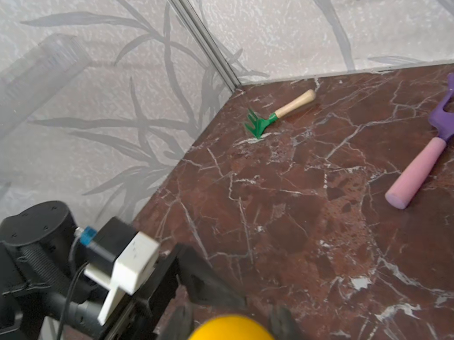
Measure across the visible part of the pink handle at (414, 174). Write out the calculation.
Actual size ≈ 10.5 cm
Opposite edges: (391, 205), (442, 139)
Apparent size = √((442 − 391)² + (205 − 139)²) = 83 px
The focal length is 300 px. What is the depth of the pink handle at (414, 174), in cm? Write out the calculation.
Distance = focal length × actual size / apparent size = 300 × 10.5 / 83 = 38.0 cm
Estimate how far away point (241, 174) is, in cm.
60.3
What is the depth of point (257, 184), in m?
0.555
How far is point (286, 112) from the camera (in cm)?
63.2
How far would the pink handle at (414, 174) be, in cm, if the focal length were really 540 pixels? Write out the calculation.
Distance = focal length × actual size / apparent size = 540 × 10.5 / 83 = 68.3 cm
